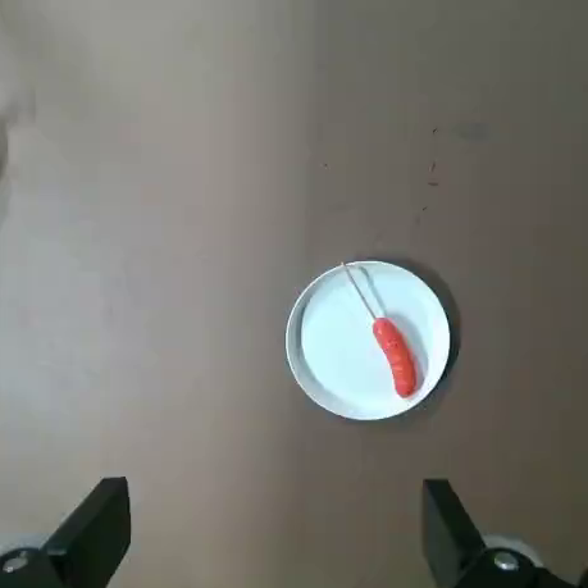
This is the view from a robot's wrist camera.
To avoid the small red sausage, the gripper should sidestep left.
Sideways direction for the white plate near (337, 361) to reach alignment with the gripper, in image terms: left.
